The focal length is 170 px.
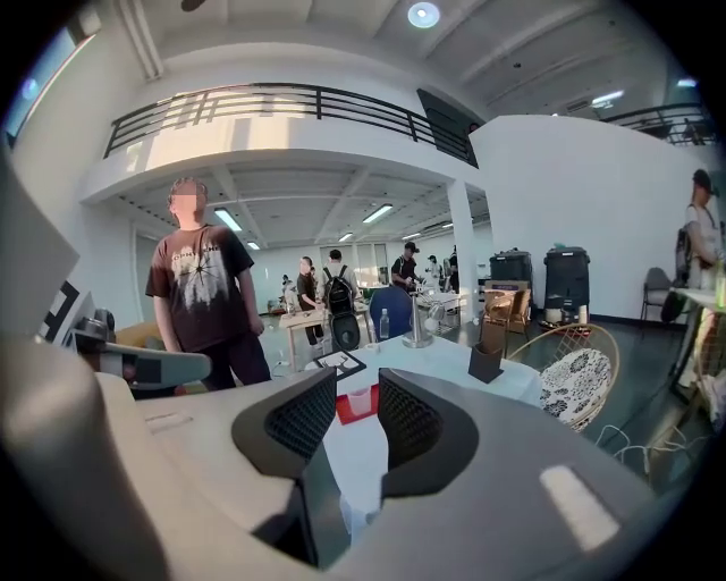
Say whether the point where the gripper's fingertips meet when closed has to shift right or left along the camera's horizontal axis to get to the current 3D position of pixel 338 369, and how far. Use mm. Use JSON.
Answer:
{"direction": "left", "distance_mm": 80}

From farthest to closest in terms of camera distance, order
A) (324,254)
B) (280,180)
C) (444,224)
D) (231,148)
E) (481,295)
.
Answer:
(324,254)
(444,224)
(481,295)
(280,180)
(231,148)

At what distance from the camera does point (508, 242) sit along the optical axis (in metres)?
2.335

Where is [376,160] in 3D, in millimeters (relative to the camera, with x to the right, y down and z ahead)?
(173, -1503, 1764)

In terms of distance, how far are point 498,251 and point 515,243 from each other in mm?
353

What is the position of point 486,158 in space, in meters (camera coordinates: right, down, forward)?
(2.268, -2.348, 2.272)

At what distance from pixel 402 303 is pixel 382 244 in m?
3.859

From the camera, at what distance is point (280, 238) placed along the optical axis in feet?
15.286

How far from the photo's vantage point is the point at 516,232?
2165mm

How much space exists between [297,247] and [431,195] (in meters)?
4.014

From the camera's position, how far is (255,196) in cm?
251.3

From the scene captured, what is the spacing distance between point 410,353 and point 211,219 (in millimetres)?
4430

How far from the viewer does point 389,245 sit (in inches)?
200.07

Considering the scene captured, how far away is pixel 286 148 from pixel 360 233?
3.546 meters

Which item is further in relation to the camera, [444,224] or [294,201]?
[444,224]

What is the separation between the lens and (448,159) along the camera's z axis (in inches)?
85.43

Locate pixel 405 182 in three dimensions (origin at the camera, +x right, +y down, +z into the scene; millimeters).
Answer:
(802, -1913, 2790)

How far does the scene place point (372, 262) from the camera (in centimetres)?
505.6

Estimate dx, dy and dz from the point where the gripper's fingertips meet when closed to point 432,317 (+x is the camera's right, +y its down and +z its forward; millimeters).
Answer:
(269, 57, 491)

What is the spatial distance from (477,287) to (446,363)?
2468 mm

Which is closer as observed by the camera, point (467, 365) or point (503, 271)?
point (467, 365)

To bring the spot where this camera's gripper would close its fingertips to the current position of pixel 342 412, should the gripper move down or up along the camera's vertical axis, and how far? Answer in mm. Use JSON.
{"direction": "down", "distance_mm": 283}

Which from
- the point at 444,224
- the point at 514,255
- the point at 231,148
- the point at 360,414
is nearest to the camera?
the point at 360,414

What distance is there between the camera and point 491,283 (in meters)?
2.092

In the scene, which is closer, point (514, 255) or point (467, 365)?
point (467, 365)

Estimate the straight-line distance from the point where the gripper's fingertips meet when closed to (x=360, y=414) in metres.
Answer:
0.388

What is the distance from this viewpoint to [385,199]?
3.394 meters
